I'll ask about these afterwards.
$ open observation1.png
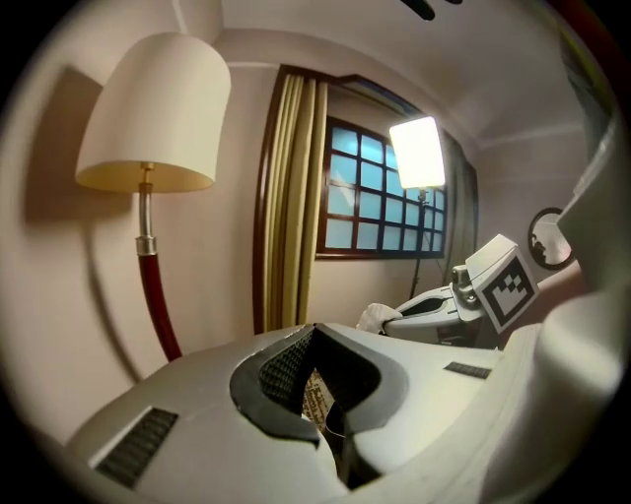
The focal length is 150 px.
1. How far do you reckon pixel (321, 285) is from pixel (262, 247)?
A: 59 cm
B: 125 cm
A: 59 cm
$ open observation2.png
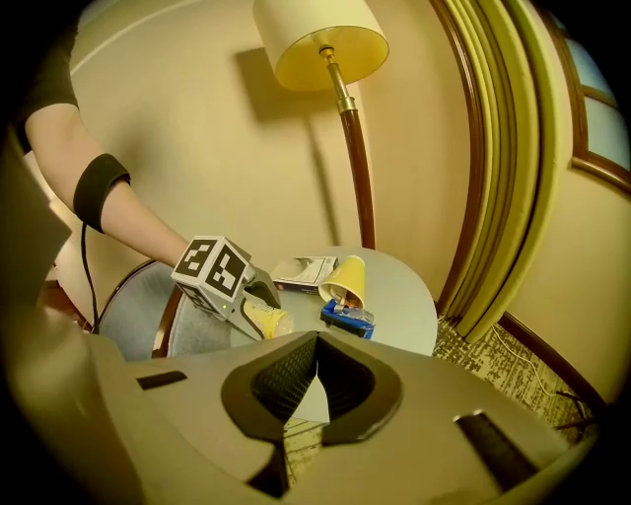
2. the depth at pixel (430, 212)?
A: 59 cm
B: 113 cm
A: 59 cm
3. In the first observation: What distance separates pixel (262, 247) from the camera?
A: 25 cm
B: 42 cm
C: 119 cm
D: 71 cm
D: 71 cm
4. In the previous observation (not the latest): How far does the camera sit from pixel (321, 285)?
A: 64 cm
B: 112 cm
B: 112 cm
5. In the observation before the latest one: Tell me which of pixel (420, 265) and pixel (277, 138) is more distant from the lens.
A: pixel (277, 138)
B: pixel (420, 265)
B: pixel (420, 265)
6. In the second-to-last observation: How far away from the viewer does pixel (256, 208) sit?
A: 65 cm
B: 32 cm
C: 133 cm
A: 65 cm
